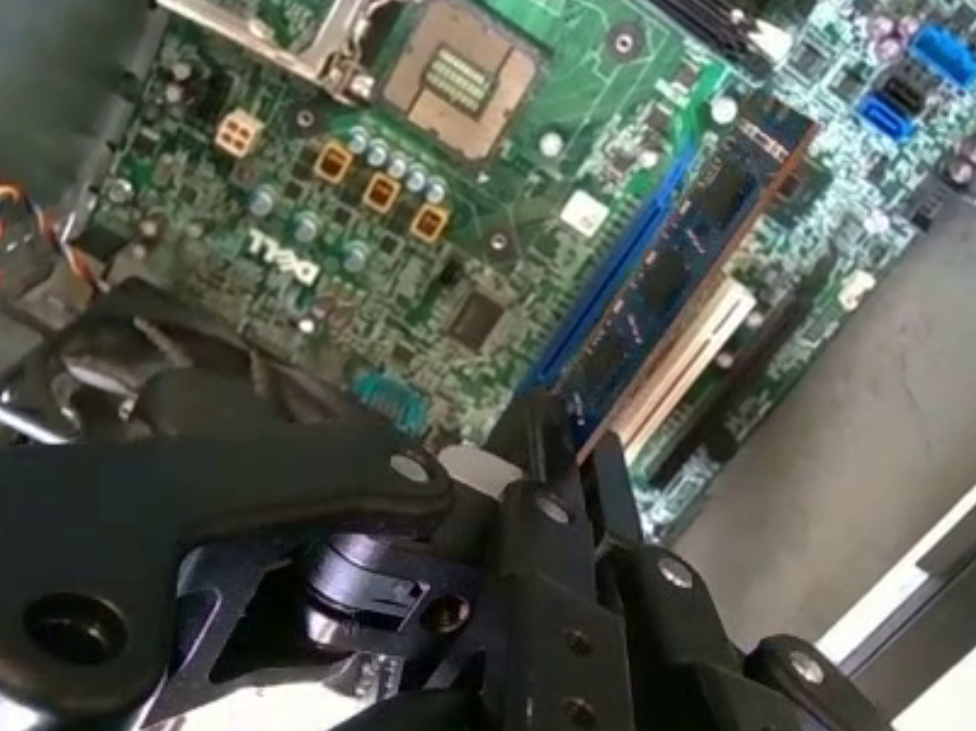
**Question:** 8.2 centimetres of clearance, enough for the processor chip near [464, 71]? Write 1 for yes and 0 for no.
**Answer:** 1

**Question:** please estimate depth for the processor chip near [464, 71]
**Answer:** 30.7 centimetres

